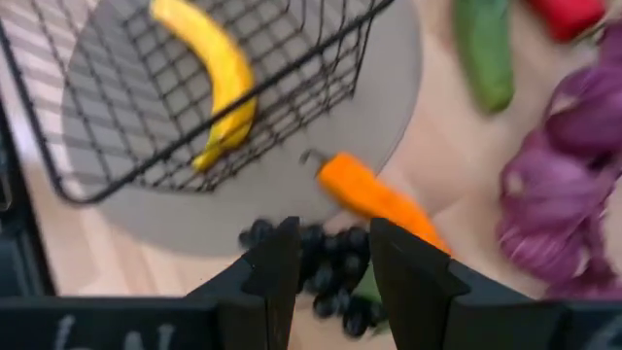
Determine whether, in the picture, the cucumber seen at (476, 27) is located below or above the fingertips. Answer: In the picture, the cucumber seen at (476, 27) is above the fingertips.
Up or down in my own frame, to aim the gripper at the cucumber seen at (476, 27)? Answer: In the tool frame, pointing straight at the cucumber seen at (476, 27) requires the gripper to move up.
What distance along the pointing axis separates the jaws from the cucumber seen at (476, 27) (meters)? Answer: About 0.175 m along the axis.
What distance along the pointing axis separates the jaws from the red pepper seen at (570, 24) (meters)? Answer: About 0.170 m along the axis.
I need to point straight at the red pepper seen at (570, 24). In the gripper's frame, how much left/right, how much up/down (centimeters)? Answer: You'd move 18.9 cm to the right and 7.9 cm up.
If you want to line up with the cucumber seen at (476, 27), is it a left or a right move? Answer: For the cucumber seen at (476, 27), it's right.
